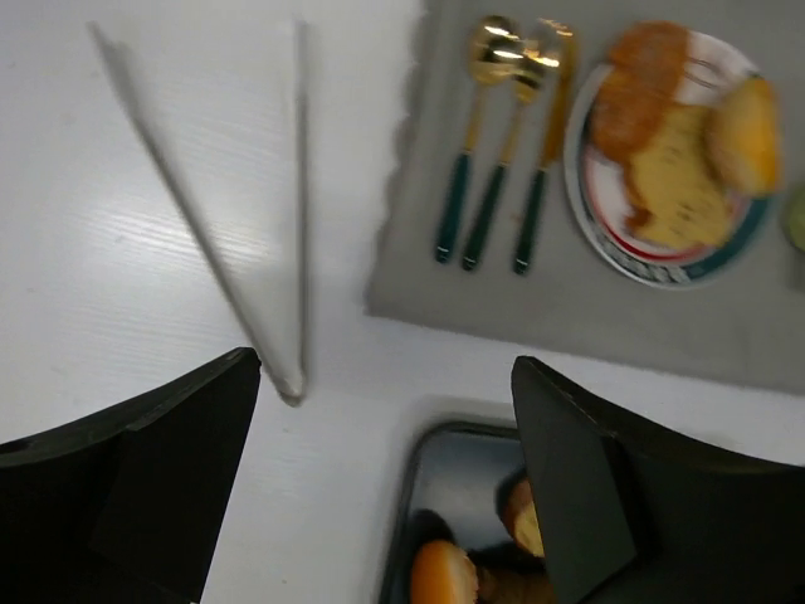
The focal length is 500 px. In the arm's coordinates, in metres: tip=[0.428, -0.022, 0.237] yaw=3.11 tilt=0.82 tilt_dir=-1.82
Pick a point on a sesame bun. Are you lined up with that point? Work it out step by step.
Sesame bun: at (443, 573)
Going straight down, the gripper lands at: (326, 303)
Offset right in the picture ≈ 0.083 m
Offset up in the picture ≈ -0.201 m
Picture right, in the arm's axes = (cos(yaw), sin(yaw)) = (cos(3.11), sin(3.11)) = (-1.000, 0.032)
Picture up, in the arm's axes = (-sin(yaw), cos(yaw)) = (-0.032, -1.000)
Move = offset right × picture right + offset up × picture up = 0.083 × (-1.000, 0.032) + (-0.201) × (-0.032, -1.000) = (-0.077, 0.204) m
Target = tip + move = (0.428, -0.022) + (-0.077, 0.204) = (0.351, 0.182) m
Distance to move = √((-0.077)² + 0.204²) = 0.218 m
Lined up (within 0.02 m)? 0.218 ≥ 0.02, so no
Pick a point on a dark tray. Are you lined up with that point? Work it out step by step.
Dark tray: at (462, 462)
Going straight down, the gripper lands at: (326, 303)
Offset right in the picture ≈ 0.110 m
Offset up in the picture ≈ -0.133 m
Picture right, in the arm's axes = (cos(yaw), sin(yaw)) = (cos(3.11), sin(3.11)) = (-1.000, 0.032)
Picture up, in the arm's axes = (-sin(yaw), cos(yaw)) = (-0.032, -1.000)
Move = offset right × picture right + offset up × picture up = 0.110 × (-1.000, 0.032) + (-0.133) × (-0.032, -1.000) = (-0.106, 0.137) m
Target = tip + move = (0.428, -0.022) + (-0.106, 0.137) = (0.322, 0.115) m
Distance to move = √((-0.106)² + 0.137²) = 0.173 m
Lined up (within 0.02 m)? 0.173 ≥ 0.02, so no
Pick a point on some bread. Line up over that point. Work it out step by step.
Bread: at (518, 519)
Going straight down, the gripper lands at: (326, 303)
Offset right in the picture ≈ 0.153 m
Offset up in the picture ≈ -0.176 m
Picture right, in the arm's axes = (cos(yaw), sin(yaw)) = (cos(3.11), sin(3.11)) = (-1.000, 0.032)
Picture up, in the arm's axes = (-sin(yaw), cos(yaw)) = (-0.032, -1.000)
Move = offset right × picture right + offset up × picture up = 0.153 × (-1.000, 0.032) + (-0.176) × (-0.032, -1.000) = (-0.147, 0.181) m
Target = tip + move = (0.428, -0.022) + (-0.147, 0.181) = (0.281, 0.159) m
Distance to move = √((-0.147)² + 0.181²) = 0.233 m
Lined up before moving (within 0.02 m)? 0.233 ≥ 0.02, so no
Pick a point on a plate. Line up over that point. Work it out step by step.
Plate: at (717, 68)
Going straight down, the gripper lands at: (326, 303)
Offset right in the picture ≈ 0.307 m
Offset up in the picture ≈ 0.187 m
Picture right, in the arm's axes = (cos(yaw), sin(yaw)) = (cos(3.11), sin(3.11)) = (-1.000, 0.032)
Picture up, in the arm's axes = (-sin(yaw), cos(yaw)) = (-0.032, -1.000)
Move = offset right × picture right + offset up × picture up = 0.307 × (-1.000, 0.032) + 0.187 × (-0.032, -1.000) = (-0.313, -0.177) m
Target = tip + move = (0.428, -0.022) + (-0.313, -0.177) = (0.115, -0.199) m
Distance to move = √((-0.313)² + (-0.177)²) = 0.360 m
Lined up before moving (within 0.02 m)? 0.360 ≥ 0.02, so no
